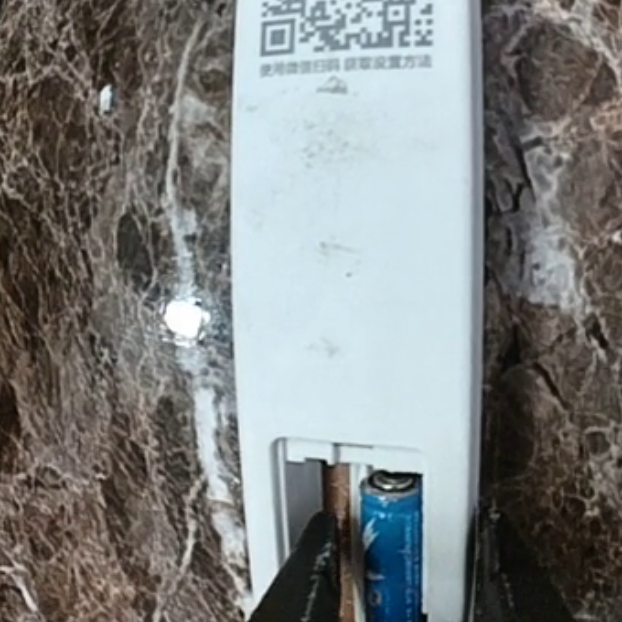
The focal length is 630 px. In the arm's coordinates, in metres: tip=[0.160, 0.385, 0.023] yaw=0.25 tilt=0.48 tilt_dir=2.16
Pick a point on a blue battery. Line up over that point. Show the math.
Blue battery: at (390, 496)
Where the gripper would land: (409, 537)
Gap right in the image ≈ -0.001 m
Gap up in the image ≈ 0.012 m
Image right, in the arm's axes = (cos(yaw), sin(yaw)) = (cos(0.25), sin(0.25)) = (0.969, 0.247)
Image up, in the arm's axes = (-sin(yaw), cos(yaw)) = (-0.247, 0.969)
Move = gap right × image right + gap up × image up = -0.001 × (0.969, 0.247) + 0.012 × (-0.247, 0.969) = (-0.004, 0.011) m
New position = tip + move = (0.160, 0.385) + (-0.004, 0.011) = (0.156, 0.396) m
Length of the move = √((-0.004)² + 0.011²) = 0.012 m
Already lined up (within 0.02 m)? 0.012 < 0.02, so yes
